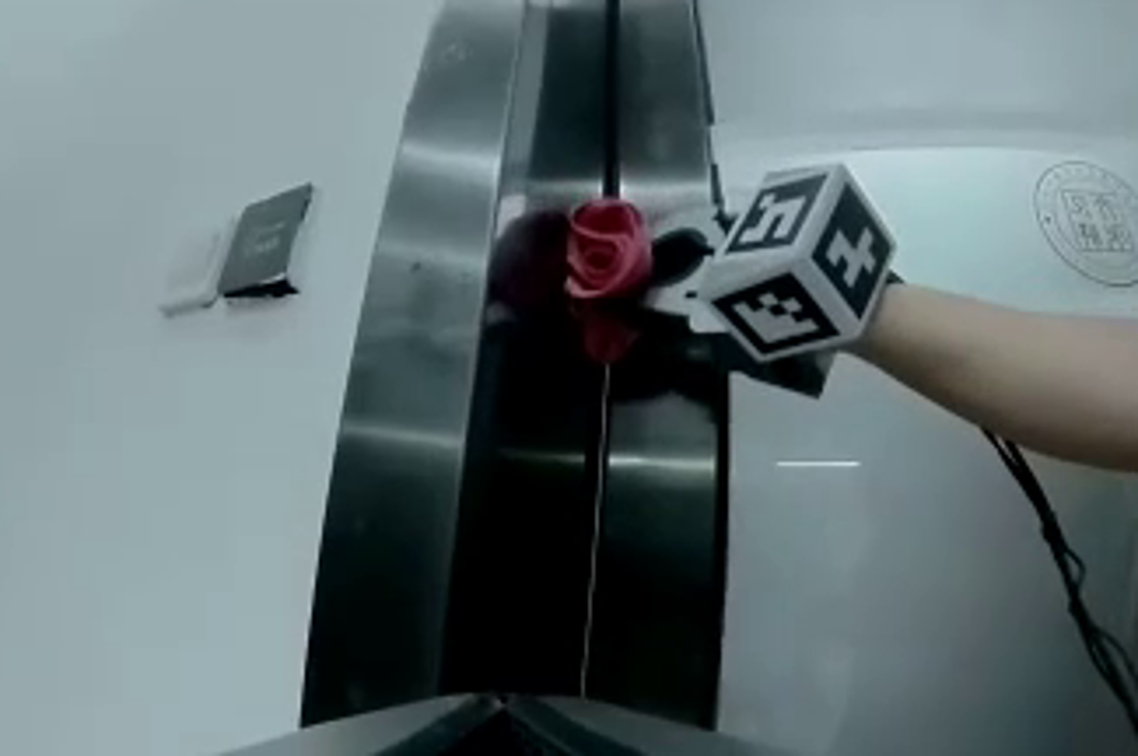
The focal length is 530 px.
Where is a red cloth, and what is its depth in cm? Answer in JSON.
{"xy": [611, 253], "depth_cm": 34.6}
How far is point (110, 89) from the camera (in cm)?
80.8
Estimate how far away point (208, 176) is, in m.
0.525
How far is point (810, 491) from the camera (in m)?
0.350
